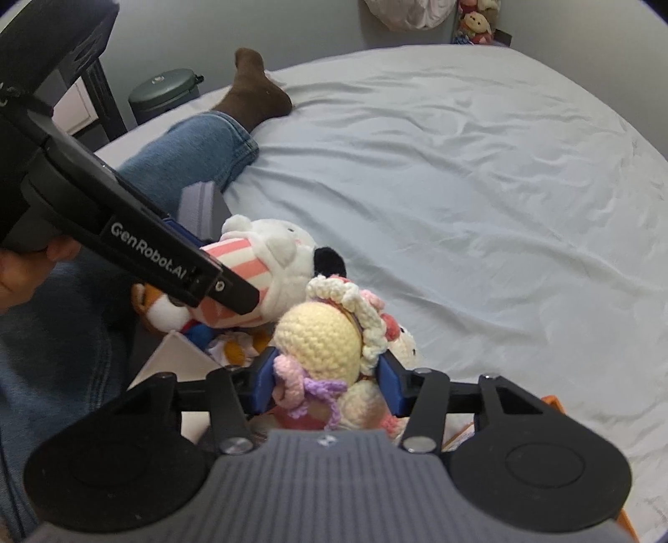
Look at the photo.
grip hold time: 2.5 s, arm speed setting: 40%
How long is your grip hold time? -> 2.5 s
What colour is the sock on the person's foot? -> Brown
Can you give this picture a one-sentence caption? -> A gripper holds a small crocheted doll above a bed, with other soft toys close by.
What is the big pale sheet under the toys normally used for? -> Covering a bed
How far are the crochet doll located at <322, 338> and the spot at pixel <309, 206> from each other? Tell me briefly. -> My estimate is 9.6 in.
